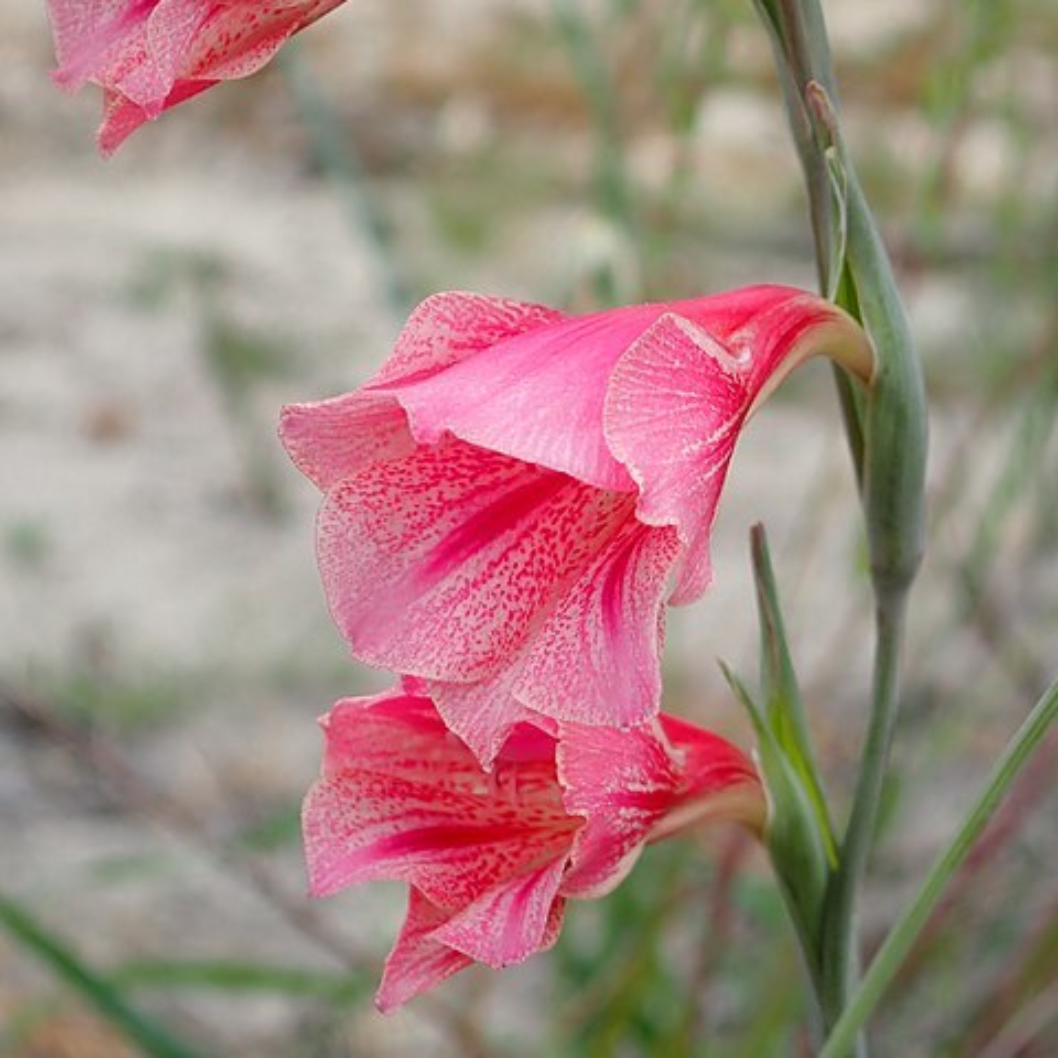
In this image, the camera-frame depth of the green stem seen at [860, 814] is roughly 16 inches.
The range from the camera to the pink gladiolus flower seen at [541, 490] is 14 inches.
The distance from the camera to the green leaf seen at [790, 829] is 16 inches.
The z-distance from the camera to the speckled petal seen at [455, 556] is 14 inches.
